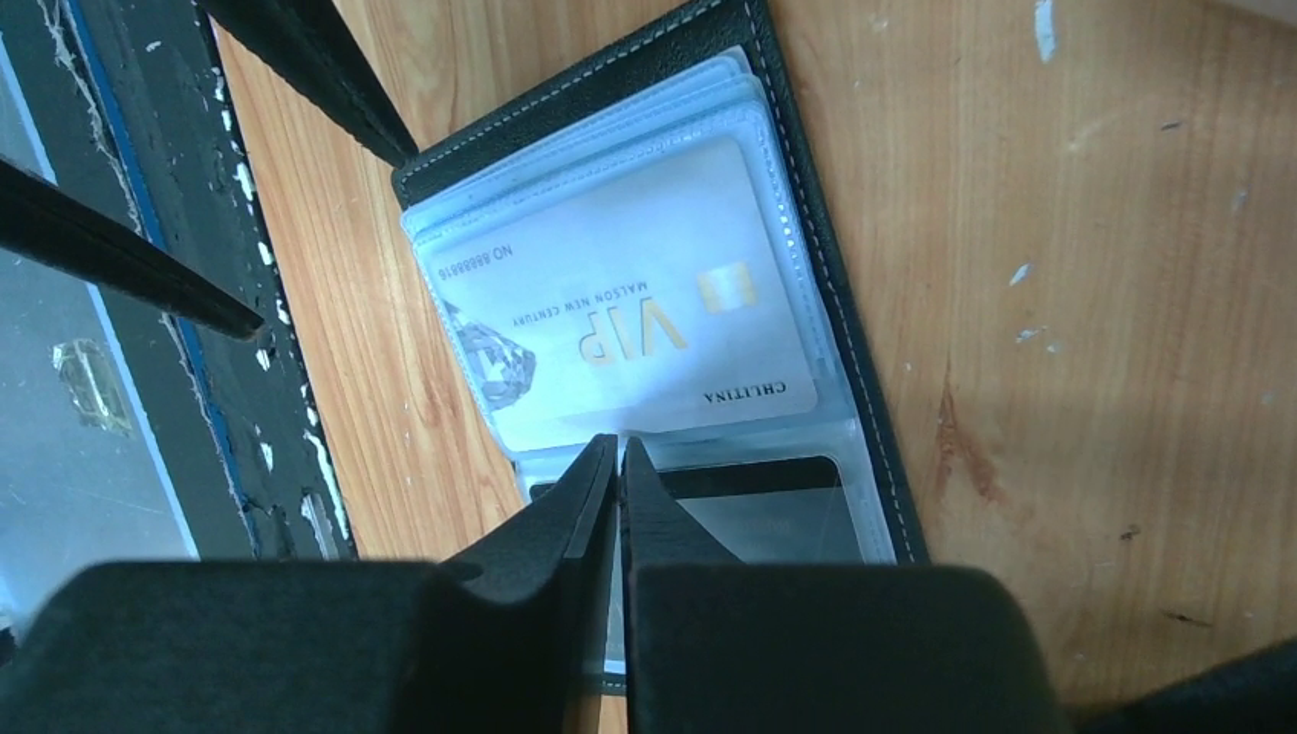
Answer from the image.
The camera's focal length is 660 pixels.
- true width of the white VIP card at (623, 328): 2.2 inches.
